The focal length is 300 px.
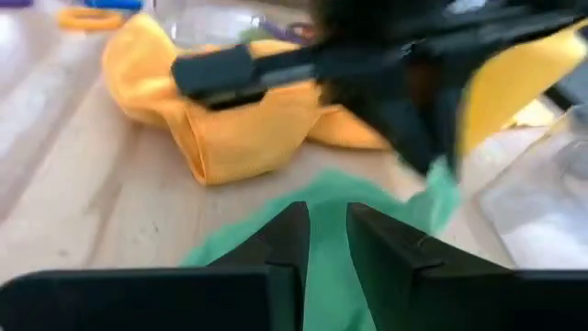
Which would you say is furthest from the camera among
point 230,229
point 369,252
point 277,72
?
point 230,229

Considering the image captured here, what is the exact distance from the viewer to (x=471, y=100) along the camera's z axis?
10.29 inches

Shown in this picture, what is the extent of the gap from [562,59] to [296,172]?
21.4cm

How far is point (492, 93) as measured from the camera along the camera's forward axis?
0.825 feet

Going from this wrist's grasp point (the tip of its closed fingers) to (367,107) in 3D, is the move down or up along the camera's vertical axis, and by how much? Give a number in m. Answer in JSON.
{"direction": "up", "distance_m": 0.045}

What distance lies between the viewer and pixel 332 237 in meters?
0.213

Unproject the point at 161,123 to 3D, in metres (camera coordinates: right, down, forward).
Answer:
(-0.102, -0.032, 0.238)

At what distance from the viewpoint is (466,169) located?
0.314 meters

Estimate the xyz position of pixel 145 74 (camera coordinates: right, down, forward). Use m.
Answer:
(-0.122, -0.074, 0.253)

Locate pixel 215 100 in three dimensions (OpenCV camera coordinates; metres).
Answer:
(-0.035, -0.029, 0.138)

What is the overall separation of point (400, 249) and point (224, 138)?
178 mm

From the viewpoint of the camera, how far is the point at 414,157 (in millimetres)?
158

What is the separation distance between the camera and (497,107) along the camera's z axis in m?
0.263

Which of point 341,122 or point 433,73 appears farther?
point 341,122

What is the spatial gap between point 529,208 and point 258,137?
22.8cm

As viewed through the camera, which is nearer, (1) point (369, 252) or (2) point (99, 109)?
(1) point (369, 252)

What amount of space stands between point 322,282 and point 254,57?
0.137m

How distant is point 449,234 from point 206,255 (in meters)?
0.191

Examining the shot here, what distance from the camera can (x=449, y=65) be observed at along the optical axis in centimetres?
13.8

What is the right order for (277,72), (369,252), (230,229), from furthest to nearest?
(230,229) > (277,72) > (369,252)

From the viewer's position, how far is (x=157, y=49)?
10.48 inches

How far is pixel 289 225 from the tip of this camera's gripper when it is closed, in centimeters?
2.8

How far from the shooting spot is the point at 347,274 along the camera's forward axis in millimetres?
196

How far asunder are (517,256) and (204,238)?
0.808 ft

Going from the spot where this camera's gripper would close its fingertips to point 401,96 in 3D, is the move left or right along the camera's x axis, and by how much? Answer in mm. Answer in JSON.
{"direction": "right", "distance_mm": 38}

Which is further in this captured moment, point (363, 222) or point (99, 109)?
point (99, 109)

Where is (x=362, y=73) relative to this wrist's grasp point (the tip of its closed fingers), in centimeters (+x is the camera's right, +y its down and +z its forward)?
(1.8, -5.7, 2.0)
